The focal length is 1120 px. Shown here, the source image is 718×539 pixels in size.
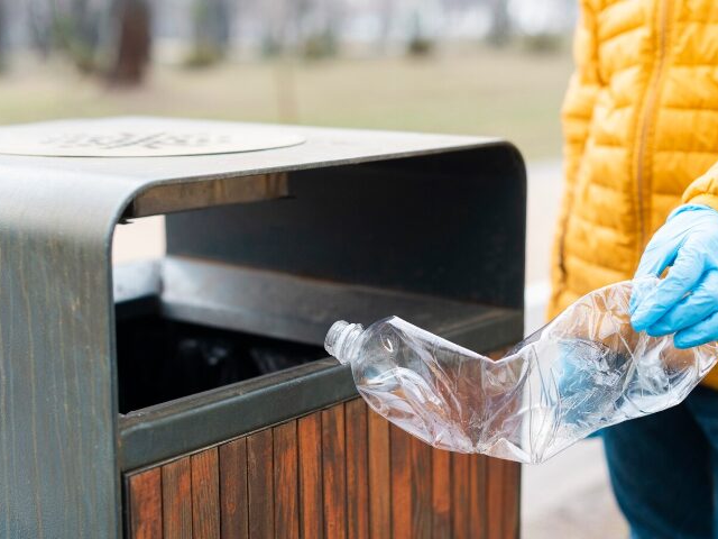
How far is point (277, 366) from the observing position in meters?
2.01

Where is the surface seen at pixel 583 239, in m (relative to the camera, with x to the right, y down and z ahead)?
(0.42, -0.06, 2.10)

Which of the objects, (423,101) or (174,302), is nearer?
(174,302)

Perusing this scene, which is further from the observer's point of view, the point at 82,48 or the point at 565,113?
the point at 82,48

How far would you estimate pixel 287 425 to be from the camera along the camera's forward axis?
1.50 meters

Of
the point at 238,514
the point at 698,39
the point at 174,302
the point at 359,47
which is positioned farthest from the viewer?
the point at 359,47

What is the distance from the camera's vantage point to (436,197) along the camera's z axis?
1952 mm

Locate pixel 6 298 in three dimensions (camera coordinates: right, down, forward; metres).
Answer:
(-0.43, 0.04, 1.36)

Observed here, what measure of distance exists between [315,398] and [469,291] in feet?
1.70

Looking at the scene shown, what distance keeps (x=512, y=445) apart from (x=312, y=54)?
21.2 m

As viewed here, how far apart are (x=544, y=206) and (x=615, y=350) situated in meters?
7.33

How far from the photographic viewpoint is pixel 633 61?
196 centimetres

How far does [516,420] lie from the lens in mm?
1525

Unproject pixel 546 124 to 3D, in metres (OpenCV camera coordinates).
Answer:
(2.96, -2.29, 17.67)

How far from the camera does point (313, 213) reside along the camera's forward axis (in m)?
2.08

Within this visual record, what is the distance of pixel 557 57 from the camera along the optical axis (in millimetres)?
24706

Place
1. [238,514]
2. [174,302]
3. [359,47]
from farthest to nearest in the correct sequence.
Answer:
1. [359,47]
2. [174,302]
3. [238,514]

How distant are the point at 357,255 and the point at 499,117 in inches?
661

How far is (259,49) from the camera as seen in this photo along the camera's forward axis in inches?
878

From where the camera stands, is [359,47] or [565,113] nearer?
[565,113]

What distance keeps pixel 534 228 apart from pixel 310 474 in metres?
6.34

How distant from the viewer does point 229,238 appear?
2269 millimetres

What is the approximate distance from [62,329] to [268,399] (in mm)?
297
